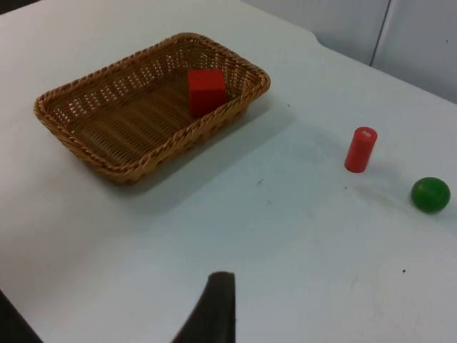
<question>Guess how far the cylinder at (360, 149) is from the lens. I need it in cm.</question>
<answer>56.2 centimetres</answer>
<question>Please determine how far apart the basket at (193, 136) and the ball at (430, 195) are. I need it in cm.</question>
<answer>29.9 centimetres</answer>
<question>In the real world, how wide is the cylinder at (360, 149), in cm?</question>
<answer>2.8 centimetres</answer>
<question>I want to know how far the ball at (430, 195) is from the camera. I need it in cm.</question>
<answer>52.7 centimetres</answer>
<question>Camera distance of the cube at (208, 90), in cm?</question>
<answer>60.2 centimetres</answer>
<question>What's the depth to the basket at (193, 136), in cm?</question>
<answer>56.3 centimetres</answer>
